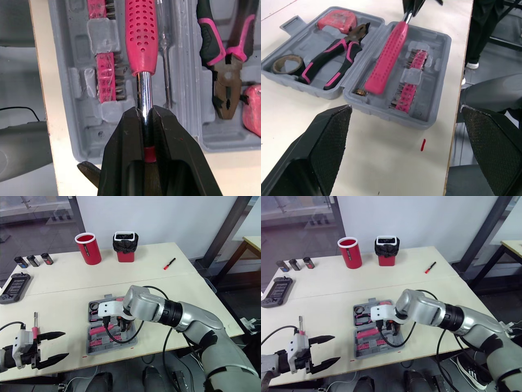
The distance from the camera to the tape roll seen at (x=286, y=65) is 22.9 cm.
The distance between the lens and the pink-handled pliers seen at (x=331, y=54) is 24.6 cm.
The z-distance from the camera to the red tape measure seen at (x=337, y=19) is 29.4 cm.
